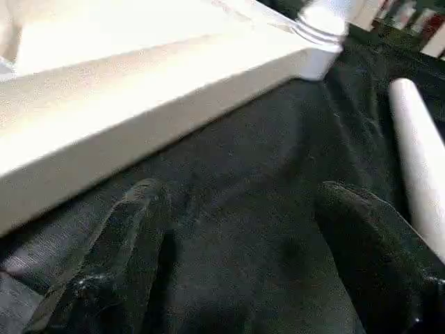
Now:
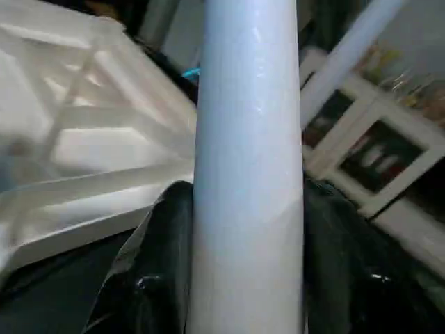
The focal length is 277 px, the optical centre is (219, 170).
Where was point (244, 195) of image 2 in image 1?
out of view
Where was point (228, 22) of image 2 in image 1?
out of view
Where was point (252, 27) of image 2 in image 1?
out of view
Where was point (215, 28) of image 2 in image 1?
out of view
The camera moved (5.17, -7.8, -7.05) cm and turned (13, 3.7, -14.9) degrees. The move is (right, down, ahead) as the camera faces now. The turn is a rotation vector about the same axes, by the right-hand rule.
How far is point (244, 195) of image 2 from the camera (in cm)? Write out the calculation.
Match in image 1: out of view, so can't triangulate
Estimated depth ≈ 8.2 cm
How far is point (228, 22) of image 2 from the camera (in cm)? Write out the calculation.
Match in image 1: out of view, so can't triangulate
Estimated depth ≈ 9.6 cm
